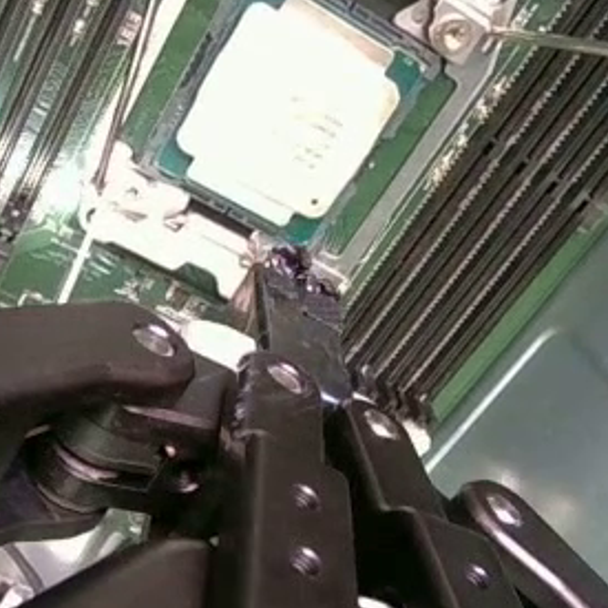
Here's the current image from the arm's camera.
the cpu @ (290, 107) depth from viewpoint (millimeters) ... 204
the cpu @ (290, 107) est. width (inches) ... 1.7
